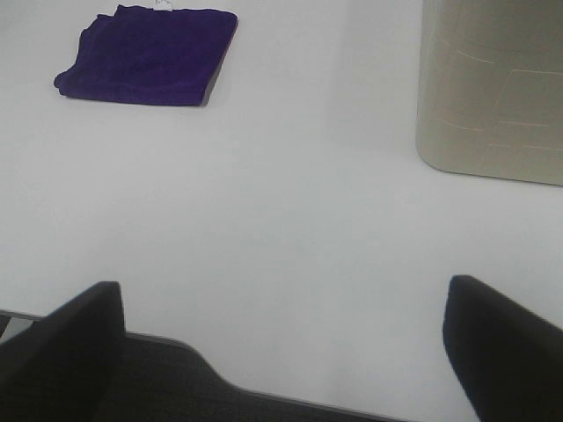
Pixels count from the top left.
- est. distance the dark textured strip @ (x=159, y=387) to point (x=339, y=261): 17 centimetres
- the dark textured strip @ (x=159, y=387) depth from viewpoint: 33 centimetres
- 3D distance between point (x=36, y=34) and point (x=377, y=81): 44 centimetres
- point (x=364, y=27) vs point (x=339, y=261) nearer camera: point (x=339, y=261)
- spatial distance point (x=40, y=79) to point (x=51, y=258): 25 centimetres
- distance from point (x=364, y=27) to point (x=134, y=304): 41 centimetres
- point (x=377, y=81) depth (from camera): 49 centimetres
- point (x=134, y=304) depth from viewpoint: 36 centimetres
